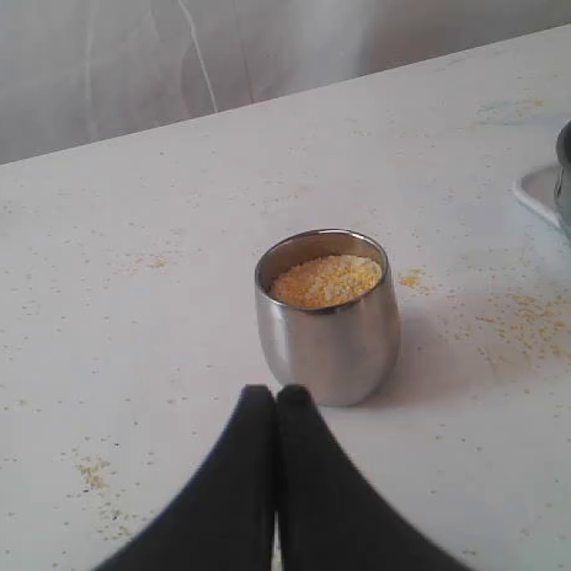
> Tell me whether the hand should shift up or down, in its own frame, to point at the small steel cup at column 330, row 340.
down
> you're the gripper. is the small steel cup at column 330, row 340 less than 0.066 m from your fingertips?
no
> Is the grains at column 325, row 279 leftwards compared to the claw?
no
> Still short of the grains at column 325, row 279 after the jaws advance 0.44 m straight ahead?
no
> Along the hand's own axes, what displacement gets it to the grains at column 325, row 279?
right: 0.028 m, down: 0.040 m, forward: 0.182 m
